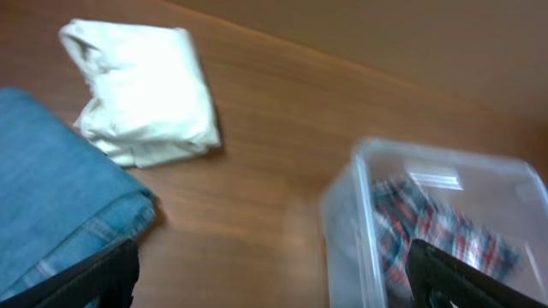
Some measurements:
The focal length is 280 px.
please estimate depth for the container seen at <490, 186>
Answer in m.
0.411 m
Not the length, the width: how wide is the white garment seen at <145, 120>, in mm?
137 mm
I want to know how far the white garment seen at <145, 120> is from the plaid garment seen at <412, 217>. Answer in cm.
34.2 cm
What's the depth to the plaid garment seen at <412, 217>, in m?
0.346 m
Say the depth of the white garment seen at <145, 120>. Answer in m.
0.317 m
